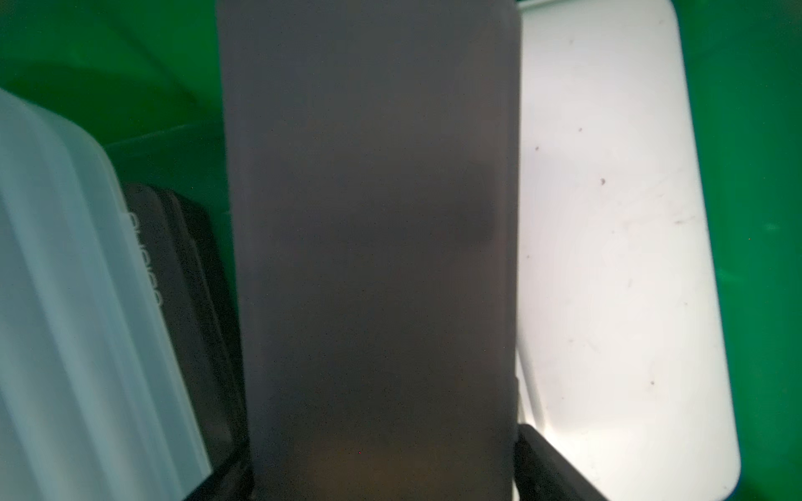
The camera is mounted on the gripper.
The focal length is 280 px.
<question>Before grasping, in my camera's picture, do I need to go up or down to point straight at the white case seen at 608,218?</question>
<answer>up</answer>
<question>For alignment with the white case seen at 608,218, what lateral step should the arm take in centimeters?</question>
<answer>right: 8.1cm</answer>
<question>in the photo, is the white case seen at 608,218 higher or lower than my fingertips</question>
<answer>higher</answer>
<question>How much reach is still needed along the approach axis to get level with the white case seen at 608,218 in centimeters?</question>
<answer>4.0cm</answer>
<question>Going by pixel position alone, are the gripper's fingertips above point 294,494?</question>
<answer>yes</answer>
